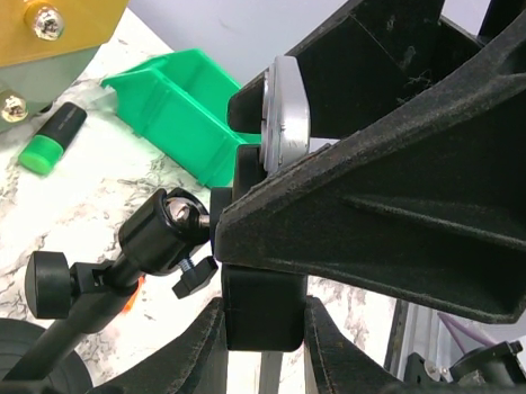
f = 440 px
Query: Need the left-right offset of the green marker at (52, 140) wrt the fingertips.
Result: 20.4 cm left
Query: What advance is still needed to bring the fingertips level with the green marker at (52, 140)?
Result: 24.8 cm
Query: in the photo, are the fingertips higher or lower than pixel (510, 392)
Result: higher
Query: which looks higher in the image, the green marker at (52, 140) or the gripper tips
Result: the green marker at (52, 140)
